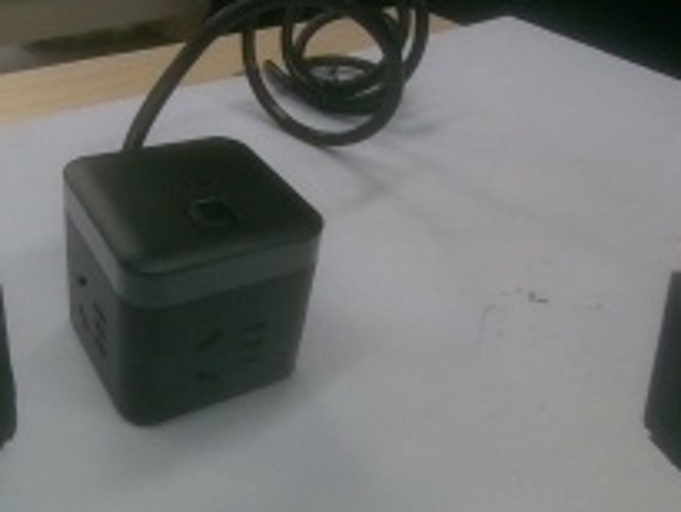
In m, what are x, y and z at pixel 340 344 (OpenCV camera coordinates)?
(-0.001, 0.030, 0.245)

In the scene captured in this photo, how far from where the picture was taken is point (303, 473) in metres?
0.200

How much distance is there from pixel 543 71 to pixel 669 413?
448 millimetres

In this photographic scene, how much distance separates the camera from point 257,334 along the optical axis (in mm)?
205

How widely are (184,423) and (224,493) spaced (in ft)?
0.085

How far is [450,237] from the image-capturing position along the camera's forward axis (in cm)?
31.3

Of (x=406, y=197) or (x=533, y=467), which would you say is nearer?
(x=533, y=467)

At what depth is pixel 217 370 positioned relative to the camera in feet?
0.669

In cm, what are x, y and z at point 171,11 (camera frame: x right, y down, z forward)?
(-42.2, -60.5, 175.2)

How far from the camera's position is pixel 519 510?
0.205 metres

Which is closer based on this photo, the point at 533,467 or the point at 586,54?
the point at 533,467

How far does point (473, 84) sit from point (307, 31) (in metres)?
0.116

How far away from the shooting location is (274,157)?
343 mm

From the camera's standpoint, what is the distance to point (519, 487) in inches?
8.33

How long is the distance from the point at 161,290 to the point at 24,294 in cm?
8.8

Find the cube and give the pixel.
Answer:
(194, 274)

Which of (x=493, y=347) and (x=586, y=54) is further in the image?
(x=586, y=54)

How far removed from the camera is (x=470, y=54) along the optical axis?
20.13 inches
